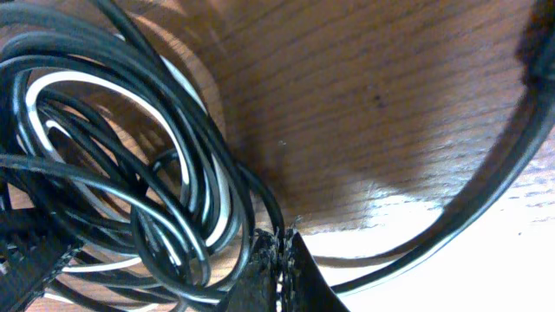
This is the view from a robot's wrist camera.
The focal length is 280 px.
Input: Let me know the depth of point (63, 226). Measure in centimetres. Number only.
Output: 12
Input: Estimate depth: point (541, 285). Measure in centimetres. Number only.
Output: 8
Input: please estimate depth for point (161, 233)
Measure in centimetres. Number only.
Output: 11
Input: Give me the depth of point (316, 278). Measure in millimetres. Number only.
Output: 66
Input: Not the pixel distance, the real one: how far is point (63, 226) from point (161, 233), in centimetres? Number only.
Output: 5
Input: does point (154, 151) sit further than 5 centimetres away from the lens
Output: Yes.
